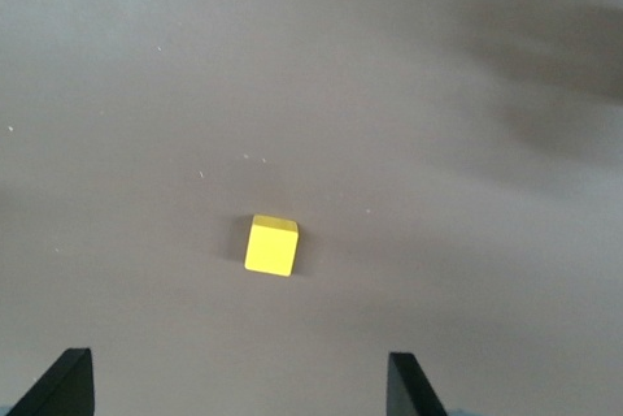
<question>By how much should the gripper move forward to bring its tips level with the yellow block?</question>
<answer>36.2 cm</answer>
